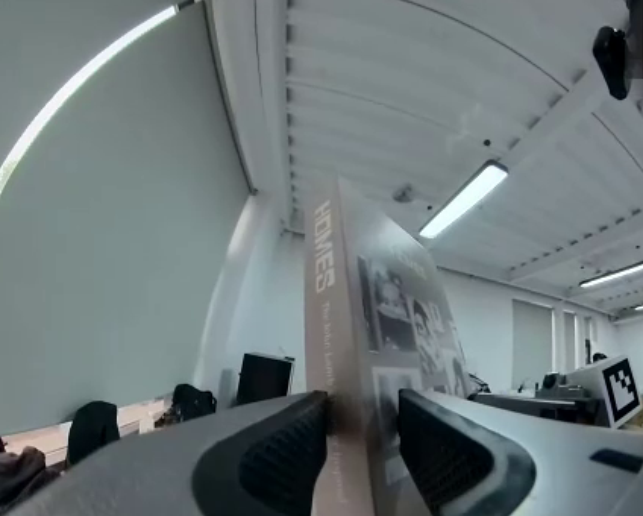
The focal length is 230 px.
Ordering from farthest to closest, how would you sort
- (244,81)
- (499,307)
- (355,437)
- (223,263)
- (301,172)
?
(499,307)
(301,172)
(223,263)
(244,81)
(355,437)

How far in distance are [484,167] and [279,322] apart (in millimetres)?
2576

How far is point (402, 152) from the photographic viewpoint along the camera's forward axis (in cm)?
187.4

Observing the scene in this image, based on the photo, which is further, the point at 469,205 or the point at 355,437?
the point at 469,205

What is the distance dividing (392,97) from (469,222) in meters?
1.711

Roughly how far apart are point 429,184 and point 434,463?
245.4 centimetres

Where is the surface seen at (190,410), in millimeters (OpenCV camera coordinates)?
(-806, 866, 1123)

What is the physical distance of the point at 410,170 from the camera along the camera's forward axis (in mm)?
2040

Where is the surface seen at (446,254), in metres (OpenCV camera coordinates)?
(1.689, -0.075, 2.824)

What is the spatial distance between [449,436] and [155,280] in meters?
1.432

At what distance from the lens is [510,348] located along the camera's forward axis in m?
2.633

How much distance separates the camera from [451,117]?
1415mm

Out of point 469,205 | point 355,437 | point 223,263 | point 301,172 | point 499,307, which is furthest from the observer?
point 499,307

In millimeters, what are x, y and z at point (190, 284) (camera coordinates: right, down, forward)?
(-911, 169, 1516)

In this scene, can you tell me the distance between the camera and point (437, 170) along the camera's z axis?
76.10 inches

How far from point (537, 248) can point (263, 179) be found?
11.791 feet

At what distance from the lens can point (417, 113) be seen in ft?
4.853

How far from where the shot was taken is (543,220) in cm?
190.1

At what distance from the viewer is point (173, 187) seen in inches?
45.44

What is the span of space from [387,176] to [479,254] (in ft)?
6.277

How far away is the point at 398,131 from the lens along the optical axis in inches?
66.26

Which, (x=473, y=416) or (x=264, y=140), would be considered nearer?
(x=473, y=416)

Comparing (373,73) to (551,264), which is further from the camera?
(551,264)
